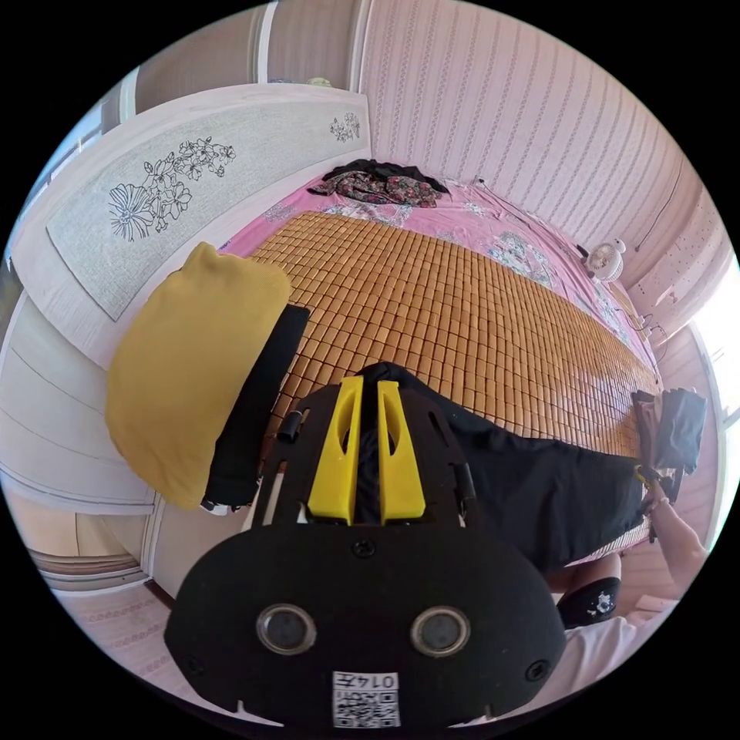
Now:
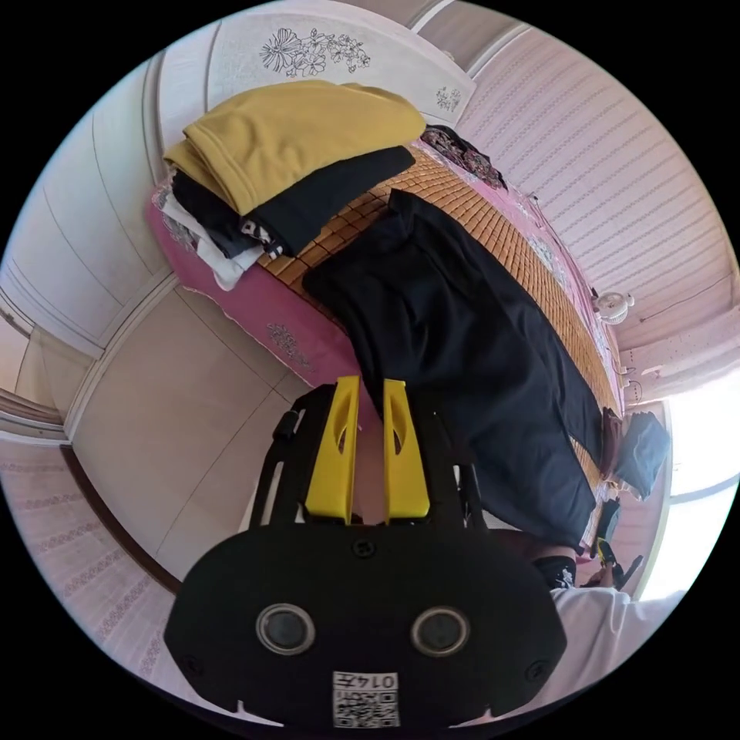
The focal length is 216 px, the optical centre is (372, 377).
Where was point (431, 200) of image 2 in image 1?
[362, 299]
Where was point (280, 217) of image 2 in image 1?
[221, 495]
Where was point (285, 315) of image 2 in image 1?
hidden
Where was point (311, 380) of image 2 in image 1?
hidden
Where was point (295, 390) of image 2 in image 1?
hidden
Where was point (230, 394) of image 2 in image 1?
hidden
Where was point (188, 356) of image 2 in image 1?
hidden
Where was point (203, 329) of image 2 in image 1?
hidden
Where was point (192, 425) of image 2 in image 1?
hidden
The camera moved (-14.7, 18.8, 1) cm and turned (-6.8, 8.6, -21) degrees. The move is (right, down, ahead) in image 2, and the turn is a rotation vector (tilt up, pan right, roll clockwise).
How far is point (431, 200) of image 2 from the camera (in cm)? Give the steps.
Match in image 1: (362, 299)
Lens distortion: too large to triangulate
Depth by eye ≈ 36.5 cm
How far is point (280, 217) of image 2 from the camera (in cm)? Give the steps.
Match in image 1: (221, 495)
Lens distortion: too large to triangulate
Depth by eye ≈ 16.0 cm
